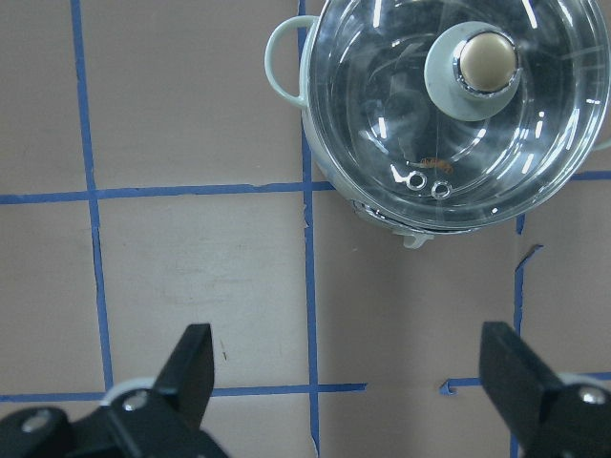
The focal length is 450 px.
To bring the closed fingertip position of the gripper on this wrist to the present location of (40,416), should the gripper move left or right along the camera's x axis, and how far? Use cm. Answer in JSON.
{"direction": "left", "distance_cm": 6.9}

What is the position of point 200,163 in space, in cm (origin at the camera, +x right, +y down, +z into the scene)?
(-12.3, -6.9, 48.6)

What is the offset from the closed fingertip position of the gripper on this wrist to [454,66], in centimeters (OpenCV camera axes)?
(8.1, -14.4, 13.3)

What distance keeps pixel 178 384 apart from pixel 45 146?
46.8 cm

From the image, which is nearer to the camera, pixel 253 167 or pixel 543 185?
pixel 543 185

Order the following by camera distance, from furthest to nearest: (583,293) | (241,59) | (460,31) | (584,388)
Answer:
1. (583,293)
2. (241,59)
3. (460,31)
4. (584,388)

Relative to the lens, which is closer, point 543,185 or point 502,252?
point 543,185

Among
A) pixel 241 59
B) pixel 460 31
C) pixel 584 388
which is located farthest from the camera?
pixel 241 59

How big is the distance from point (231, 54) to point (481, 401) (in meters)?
0.482

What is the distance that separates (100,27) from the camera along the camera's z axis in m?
0.467

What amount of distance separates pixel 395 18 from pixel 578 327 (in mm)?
398

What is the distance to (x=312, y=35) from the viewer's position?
34.6 centimetres

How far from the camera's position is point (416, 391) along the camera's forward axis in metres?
0.519

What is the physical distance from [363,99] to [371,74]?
24 mm

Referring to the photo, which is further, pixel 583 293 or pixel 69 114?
pixel 583 293

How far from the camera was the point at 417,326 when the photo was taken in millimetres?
510

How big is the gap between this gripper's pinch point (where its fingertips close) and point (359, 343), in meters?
0.367

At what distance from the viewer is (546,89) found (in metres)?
0.381

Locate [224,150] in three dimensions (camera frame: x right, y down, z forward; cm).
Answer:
(-9.6, -8.4, 48.4)

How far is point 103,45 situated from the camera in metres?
0.469

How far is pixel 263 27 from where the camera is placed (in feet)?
1.542

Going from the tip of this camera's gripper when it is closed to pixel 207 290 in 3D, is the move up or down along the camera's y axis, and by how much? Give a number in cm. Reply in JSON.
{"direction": "down", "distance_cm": 3.2}

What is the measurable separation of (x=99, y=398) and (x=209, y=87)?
0.375 metres

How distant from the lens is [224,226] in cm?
49.4

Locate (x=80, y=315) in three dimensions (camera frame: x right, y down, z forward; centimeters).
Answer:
(-26.3, 9.9, 50.3)

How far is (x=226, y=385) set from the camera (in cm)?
51.5

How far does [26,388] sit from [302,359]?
32.0 cm
